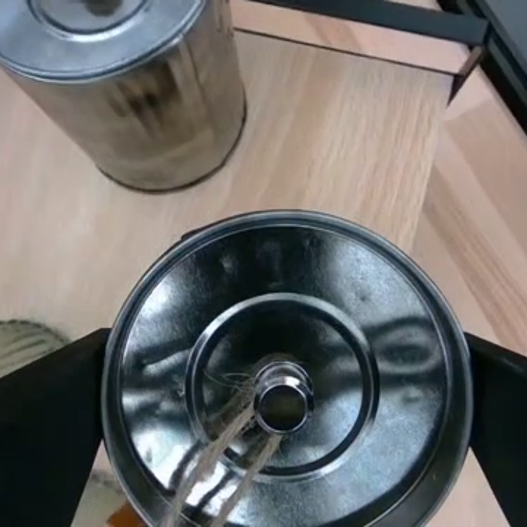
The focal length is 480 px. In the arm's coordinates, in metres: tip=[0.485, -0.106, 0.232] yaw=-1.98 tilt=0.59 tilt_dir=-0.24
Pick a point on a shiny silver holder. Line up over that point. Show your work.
Shiny silver holder: pixel (284, 372)
Where the gripper would land: (279, 350)
Error right in the image ≈ 0.001 m
Error up in the image ≈ -0.005 m
Image right, in the arm's axes = (cos(yaw), sin(yaw)) = (cos(-1.98), sin(-1.98)) = (-0.398, -0.917)
Image up, in the arm's axes = (-sin(yaw), cos(yaw)) = (0.917, -0.398)
Move = error right × image right + error up × image up = 0.001 × (-0.398, -0.917) + (-0.005) × (0.917, -0.398) = (-0.005, 0.001) m
New position = tip + move = (0.485, -0.106) + (-0.005, 0.001) = (0.480, -0.105) m
Length of the move = √((-0.005)² + 0.001²) = 0.005 m
Already lined up (within 0.02 m)? 0.005 < 0.02, so yes
